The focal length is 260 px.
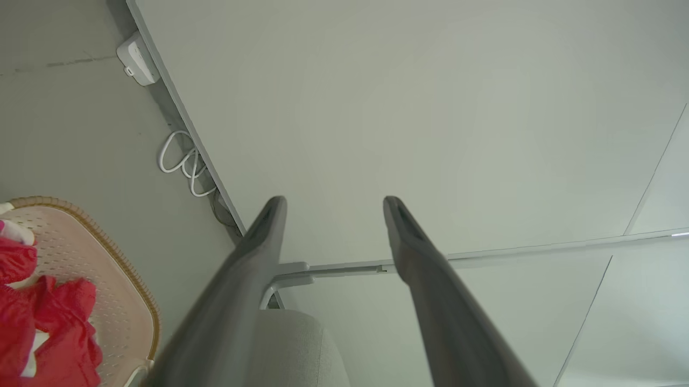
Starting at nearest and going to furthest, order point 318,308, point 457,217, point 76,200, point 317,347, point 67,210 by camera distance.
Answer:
point 67,210
point 76,200
point 317,347
point 457,217
point 318,308

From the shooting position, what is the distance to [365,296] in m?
1.01

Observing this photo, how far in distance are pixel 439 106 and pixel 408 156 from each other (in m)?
0.14

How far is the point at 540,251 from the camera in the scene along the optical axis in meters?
0.81

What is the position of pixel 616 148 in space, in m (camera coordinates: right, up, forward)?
(0.682, 0.090, 0.631)

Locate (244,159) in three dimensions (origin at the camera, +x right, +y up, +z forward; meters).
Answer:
(-0.265, 0.068, 0.706)

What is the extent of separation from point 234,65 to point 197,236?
471mm

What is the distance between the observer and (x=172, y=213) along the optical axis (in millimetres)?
659

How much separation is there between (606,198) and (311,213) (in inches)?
32.81

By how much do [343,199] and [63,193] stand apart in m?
0.58

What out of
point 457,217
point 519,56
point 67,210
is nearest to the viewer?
point 67,210

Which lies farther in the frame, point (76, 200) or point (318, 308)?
point (318, 308)

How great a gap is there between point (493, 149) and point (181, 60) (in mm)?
762

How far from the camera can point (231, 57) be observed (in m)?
0.57

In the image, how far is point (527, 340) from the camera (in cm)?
106.2

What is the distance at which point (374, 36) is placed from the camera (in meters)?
0.54

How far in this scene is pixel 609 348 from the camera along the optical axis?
1061mm

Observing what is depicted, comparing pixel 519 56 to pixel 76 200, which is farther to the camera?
pixel 519 56

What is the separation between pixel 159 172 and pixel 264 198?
0.27 meters

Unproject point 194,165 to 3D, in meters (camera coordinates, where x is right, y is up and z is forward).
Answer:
(-0.418, 0.053, 0.739)

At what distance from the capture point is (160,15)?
0.53 meters

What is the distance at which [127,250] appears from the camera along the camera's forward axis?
52.8cm

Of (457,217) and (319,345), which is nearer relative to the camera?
(319,345)
